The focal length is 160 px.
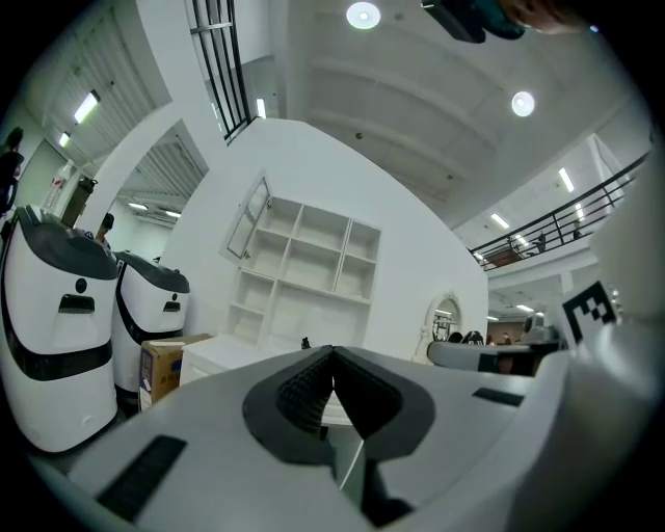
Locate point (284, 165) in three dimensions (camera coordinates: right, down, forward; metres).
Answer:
(-0.584, -1.240, 1.675)

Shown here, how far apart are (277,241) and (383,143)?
4.886m

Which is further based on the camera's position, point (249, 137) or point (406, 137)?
point (406, 137)

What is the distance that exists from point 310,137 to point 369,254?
6.391 ft

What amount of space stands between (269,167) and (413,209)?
1847 millimetres

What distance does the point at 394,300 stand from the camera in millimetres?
1433

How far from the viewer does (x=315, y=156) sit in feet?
5.855

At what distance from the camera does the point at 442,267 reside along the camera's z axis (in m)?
1.637

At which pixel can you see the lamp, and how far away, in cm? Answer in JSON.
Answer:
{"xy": [304, 342], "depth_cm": 91.0}

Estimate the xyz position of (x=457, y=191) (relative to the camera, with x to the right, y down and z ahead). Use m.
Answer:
(4.550, -2.745, 4.470)

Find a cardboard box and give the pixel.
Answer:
(167, 369)

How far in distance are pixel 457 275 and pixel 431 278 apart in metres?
0.469

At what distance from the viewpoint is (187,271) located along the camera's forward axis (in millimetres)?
1230

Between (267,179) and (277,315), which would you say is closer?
(267,179)

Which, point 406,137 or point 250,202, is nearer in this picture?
point 250,202

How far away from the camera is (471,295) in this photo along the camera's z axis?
5.321 ft

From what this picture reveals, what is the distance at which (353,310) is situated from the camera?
4.459 feet

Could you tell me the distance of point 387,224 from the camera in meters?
1.645

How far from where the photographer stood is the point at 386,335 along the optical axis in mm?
1336
